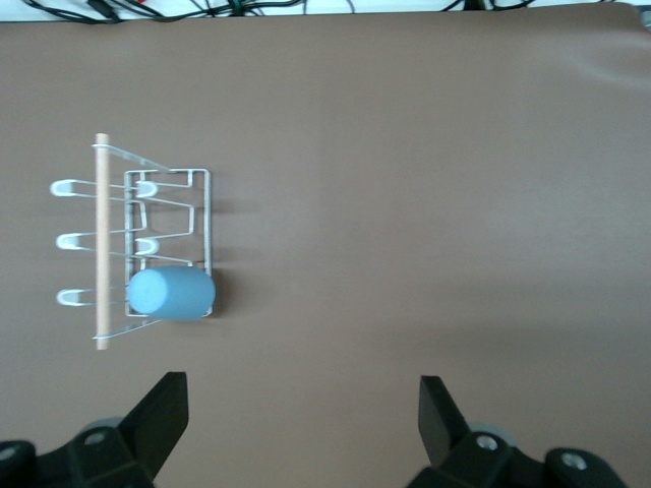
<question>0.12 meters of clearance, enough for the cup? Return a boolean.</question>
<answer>True</answer>
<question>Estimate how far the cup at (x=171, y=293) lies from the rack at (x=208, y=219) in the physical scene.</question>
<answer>0.179 meters</answer>
